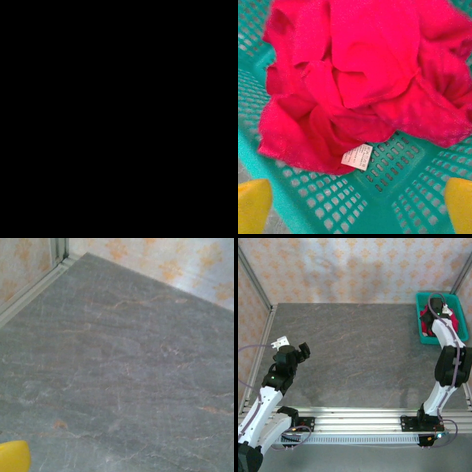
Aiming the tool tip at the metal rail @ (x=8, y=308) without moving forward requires 234 mm to the left and 1 mm up.
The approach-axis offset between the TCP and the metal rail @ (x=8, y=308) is 332 mm.
